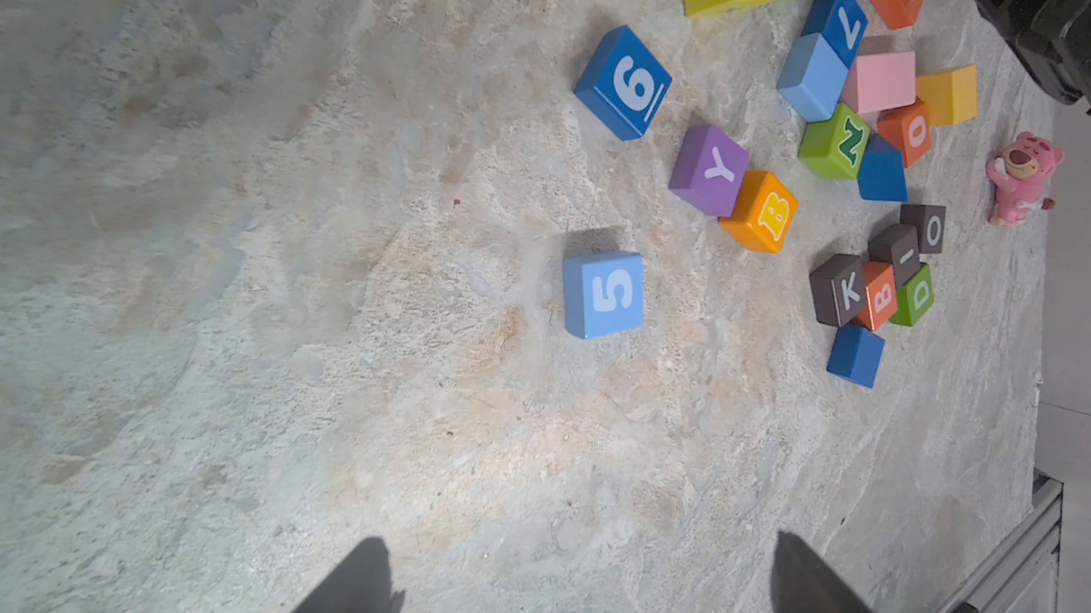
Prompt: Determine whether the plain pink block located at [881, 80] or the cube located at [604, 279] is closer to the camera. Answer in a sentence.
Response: The plain pink block located at [881, 80] and the cube located at [604, 279] differ in depth, and the closer of them is the cube.

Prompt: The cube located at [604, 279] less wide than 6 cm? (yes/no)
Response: Yes.

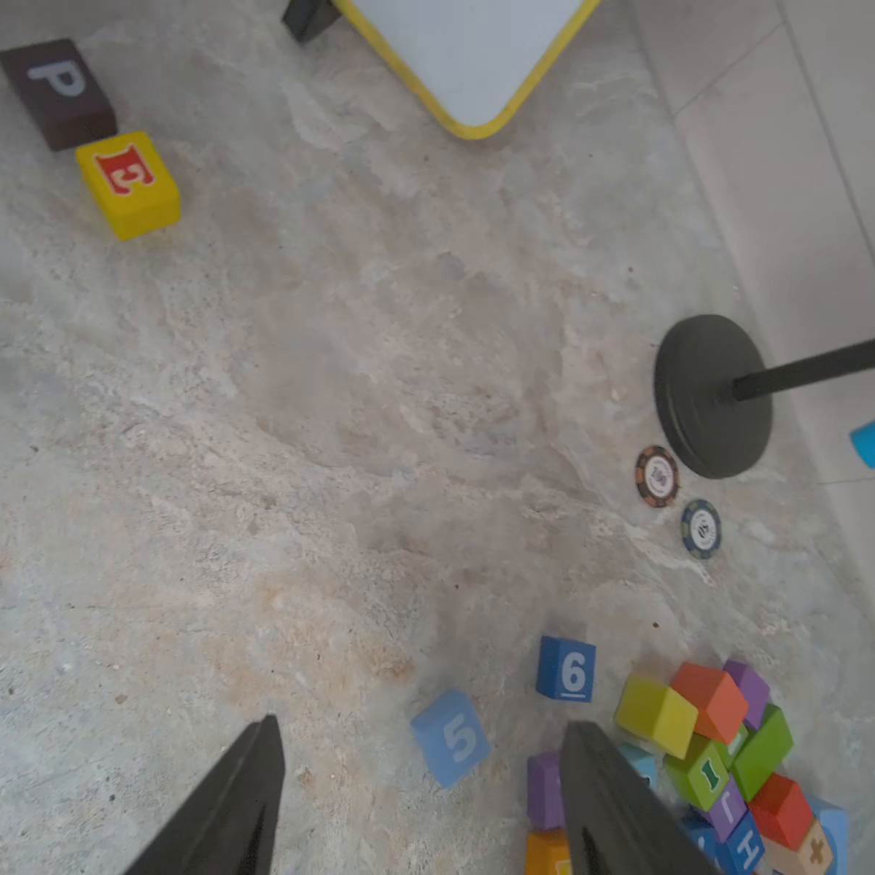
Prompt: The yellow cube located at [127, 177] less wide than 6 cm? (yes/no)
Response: Yes.

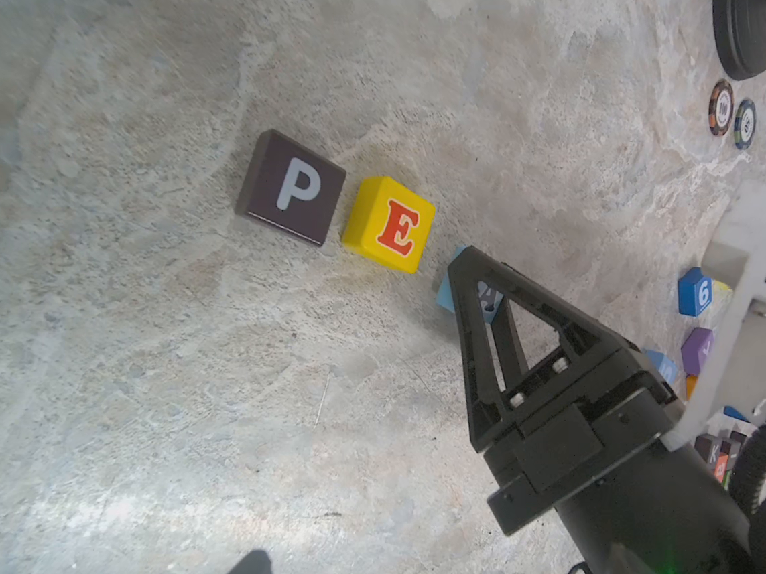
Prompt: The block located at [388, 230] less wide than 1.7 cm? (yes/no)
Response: No.

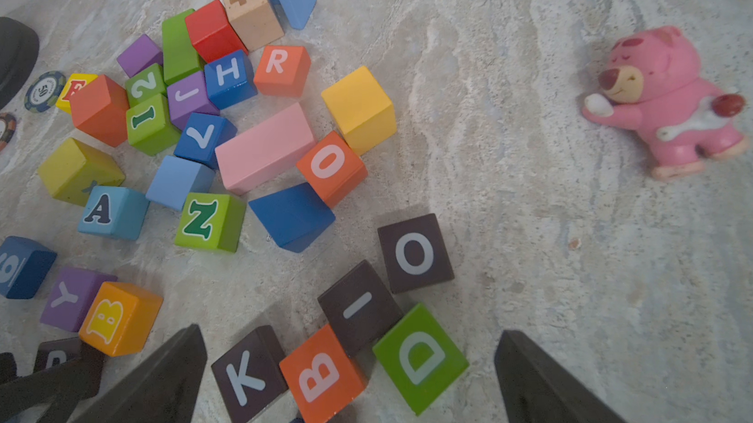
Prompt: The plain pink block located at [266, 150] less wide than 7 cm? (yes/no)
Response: Yes.

